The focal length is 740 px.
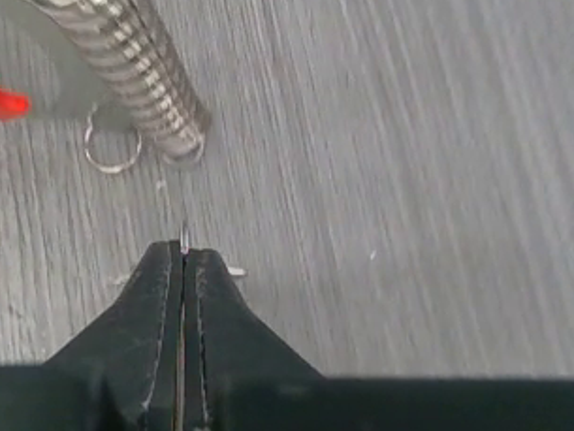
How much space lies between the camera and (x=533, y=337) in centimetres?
29.6

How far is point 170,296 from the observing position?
0.367 feet

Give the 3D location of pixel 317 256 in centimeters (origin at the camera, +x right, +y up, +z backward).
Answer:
(1.1, -1.5, -28.4)

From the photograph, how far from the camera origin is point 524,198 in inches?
12.10

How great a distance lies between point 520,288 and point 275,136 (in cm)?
11.2

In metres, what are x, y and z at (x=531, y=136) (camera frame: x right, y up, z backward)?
(0.099, 0.033, -0.314)

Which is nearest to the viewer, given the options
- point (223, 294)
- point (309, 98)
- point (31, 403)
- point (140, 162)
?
point (31, 403)

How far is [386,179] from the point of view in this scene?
0.973 feet

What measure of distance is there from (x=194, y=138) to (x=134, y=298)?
16.7 cm

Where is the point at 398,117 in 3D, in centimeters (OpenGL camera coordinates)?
(4.4, 4.0, -30.3)

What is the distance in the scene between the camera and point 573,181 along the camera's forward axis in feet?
1.029

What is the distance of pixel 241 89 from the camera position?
29.1 centimetres

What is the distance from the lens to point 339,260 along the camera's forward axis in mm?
286

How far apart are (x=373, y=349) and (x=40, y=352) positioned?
0.121 meters

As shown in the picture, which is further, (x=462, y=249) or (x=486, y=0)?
(x=486, y=0)

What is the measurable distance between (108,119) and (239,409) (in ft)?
0.825

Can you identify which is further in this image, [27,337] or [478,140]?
[478,140]

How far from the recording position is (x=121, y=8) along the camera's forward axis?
164 mm

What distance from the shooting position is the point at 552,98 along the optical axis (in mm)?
320

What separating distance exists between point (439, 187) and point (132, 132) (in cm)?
12.3

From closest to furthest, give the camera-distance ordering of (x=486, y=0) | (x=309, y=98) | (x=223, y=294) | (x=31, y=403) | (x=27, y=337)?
(x=31, y=403)
(x=223, y=294)
(x=27, y=337)
(x=309, y=98)
(x=486, y=0)

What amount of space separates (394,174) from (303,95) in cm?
4.7

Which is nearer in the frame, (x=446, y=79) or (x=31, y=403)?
(x=31, y=403)
